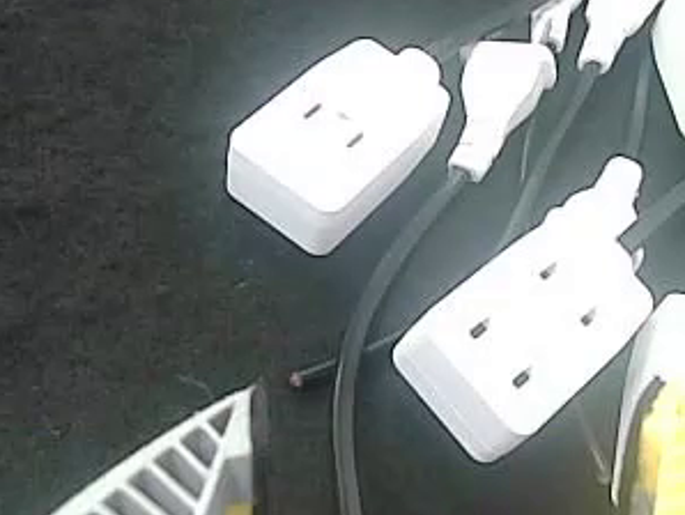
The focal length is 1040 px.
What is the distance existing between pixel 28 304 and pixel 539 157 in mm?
122

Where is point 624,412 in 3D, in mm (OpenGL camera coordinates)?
(59, -33, -218)

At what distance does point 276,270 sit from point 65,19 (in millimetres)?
87

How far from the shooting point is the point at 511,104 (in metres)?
0.255

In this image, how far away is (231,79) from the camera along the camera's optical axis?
258 millimetres

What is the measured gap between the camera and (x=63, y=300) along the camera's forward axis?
21.4cm

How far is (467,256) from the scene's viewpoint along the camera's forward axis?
0.789 feet

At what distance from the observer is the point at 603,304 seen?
206 mm

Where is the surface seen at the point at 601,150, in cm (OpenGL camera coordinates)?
(6.7, 2.8, -26.9)

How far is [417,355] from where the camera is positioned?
0.641 ft

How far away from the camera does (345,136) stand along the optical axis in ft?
0.740

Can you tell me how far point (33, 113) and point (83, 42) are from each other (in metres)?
0.026

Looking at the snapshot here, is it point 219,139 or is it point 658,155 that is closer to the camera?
point 219,139

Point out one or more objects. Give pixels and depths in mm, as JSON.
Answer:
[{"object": "single socket block", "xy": [339, 145], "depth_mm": 224}, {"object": "double socket block", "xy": [527, 341], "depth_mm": 196}]

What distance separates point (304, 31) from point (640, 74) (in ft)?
0.306

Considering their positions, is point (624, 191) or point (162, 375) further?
point (624, 191)

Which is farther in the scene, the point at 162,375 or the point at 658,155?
the point at 658,155

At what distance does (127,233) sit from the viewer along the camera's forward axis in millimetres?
226
